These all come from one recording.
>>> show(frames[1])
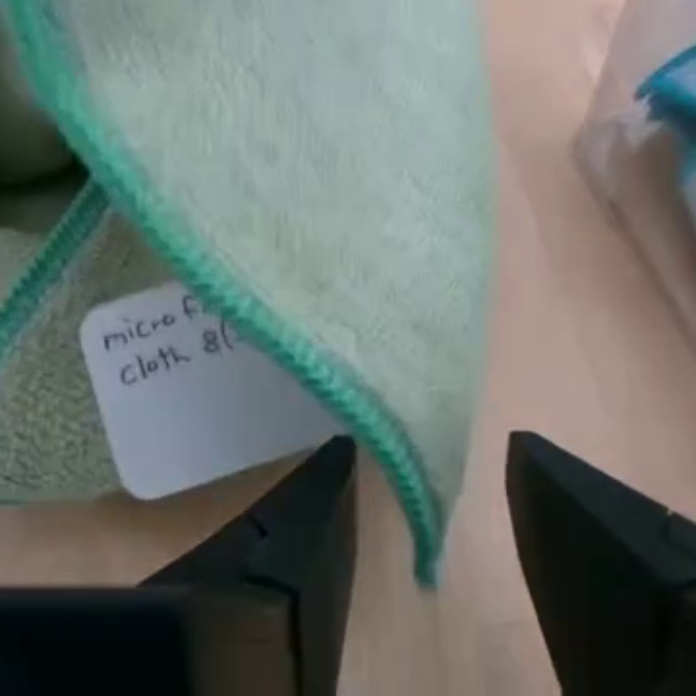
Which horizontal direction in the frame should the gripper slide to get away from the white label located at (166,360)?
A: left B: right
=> B
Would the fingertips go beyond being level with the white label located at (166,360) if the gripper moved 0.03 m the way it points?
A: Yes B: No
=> A
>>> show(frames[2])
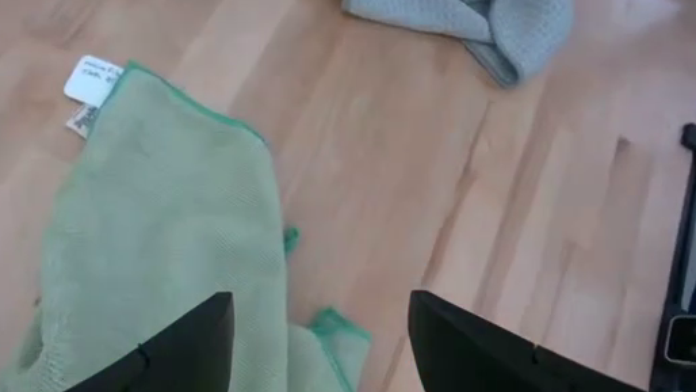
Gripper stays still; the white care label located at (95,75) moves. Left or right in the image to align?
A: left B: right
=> B
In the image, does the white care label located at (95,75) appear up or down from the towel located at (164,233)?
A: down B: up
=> B
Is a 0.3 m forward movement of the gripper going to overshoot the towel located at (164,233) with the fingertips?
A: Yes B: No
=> A
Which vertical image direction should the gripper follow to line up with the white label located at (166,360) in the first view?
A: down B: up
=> B
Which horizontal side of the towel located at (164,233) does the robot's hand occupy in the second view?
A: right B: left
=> A
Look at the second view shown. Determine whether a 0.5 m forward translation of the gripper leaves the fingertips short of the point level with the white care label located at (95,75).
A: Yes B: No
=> B
